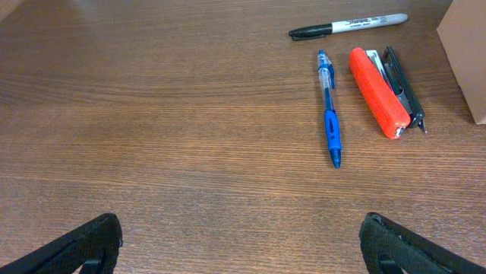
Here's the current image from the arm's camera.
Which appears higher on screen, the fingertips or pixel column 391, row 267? The fingertips.
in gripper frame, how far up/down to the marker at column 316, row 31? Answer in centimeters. 6 up
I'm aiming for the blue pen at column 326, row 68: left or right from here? right
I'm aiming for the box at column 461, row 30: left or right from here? right
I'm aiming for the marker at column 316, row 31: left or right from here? right
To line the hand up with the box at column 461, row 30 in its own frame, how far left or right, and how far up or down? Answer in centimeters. 21 right; 6 up
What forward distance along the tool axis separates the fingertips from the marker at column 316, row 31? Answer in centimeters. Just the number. 25
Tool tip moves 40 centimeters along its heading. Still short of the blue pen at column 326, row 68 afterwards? No.
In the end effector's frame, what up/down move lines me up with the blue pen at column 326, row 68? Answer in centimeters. 2 up
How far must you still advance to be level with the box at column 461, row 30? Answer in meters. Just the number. 0.19
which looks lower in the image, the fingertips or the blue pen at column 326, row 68 The fingertips.
